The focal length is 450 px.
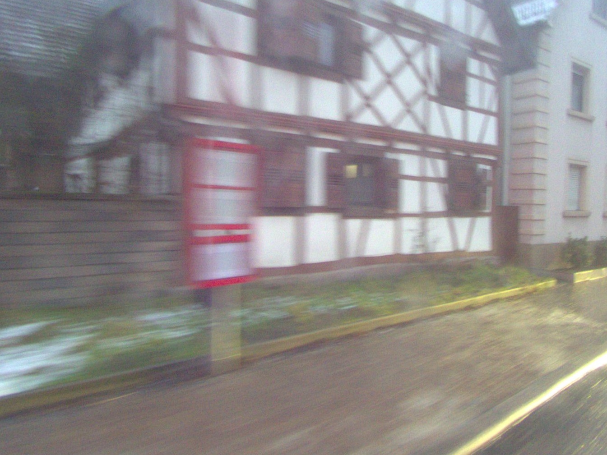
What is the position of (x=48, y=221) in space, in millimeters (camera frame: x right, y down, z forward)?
(-3062, -70, 5284)

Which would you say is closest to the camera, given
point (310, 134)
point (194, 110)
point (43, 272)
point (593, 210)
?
point (43, 272)

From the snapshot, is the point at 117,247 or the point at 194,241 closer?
the point at 117,247

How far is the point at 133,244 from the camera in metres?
5.85

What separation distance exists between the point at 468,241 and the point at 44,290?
8237 mm

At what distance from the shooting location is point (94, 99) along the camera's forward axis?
5.83m

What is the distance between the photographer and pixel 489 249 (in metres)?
9.76

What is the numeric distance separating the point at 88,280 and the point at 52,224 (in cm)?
79

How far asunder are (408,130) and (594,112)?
7.60 m

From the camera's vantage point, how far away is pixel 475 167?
993cm

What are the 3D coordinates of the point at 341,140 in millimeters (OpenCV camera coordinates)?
(663, -1459, 7840)

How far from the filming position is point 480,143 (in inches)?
399

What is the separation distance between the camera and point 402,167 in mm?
8611

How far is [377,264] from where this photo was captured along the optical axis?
8.24m

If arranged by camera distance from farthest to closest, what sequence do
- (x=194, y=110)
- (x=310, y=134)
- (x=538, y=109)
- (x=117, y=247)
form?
(x=538, y=109), (x=310, y=134), (x=194, y=110), (x=117, y=247)

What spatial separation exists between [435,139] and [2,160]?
7.52 m

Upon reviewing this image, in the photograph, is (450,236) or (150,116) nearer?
(150,116)

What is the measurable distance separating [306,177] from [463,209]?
4277 mm

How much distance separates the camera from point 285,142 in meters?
7.06

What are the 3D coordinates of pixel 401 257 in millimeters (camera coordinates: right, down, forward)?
(1880, 558, 8694)

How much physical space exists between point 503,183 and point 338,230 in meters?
6.40

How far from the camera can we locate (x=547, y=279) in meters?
9.48

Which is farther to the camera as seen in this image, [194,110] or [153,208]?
[194,110]
